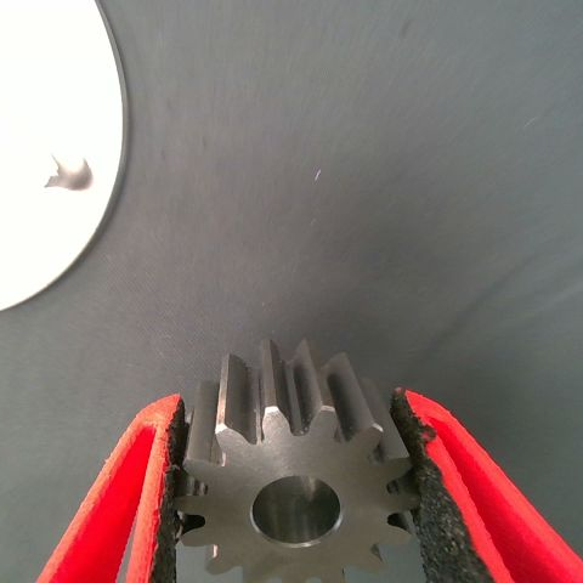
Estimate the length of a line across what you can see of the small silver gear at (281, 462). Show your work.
Actual size ≈ 3.7 cm
Opposite edges: (184, 462), (409, 462)
Size in the image = 409 - 184 = 225 px
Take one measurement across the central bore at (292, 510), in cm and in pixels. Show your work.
Actual size ≈ 1.6 cm
Opposite edges: (252, 510), (340, 510)
Size in the image = 340 - 252 = 88 px
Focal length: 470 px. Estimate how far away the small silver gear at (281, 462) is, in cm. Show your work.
Depth = focal length × actual size / size in the image = 470 × 3.7 / 225 = 7.7 cm
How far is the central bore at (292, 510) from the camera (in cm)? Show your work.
Depth = focal length × actual size / size in the image = 470 × 1.6 / 88 = 8.5 cm
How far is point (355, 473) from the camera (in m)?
0.076
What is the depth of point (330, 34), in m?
0.138
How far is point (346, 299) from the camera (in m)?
0.157
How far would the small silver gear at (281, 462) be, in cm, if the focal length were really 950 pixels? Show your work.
Depth = focal length × actual size / size in the image = 950 × 3.7 / 225 = 15.6 cm
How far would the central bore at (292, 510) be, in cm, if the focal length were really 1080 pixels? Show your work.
Depth = focal length × actual size / size in the image = 1080 × 1.6 / 88 = 19.6 cm
